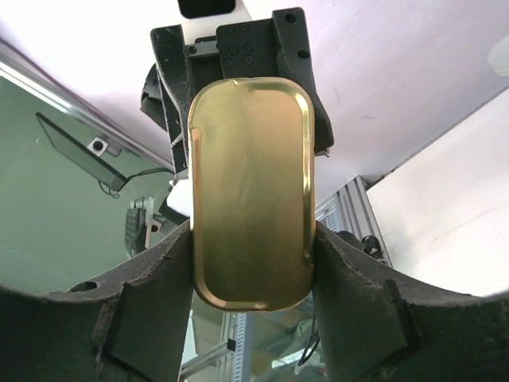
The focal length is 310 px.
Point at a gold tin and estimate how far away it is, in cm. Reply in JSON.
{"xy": [251, 125], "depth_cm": 12.4}
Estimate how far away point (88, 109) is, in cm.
72.6
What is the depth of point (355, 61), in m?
0.65
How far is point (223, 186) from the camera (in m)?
0.12
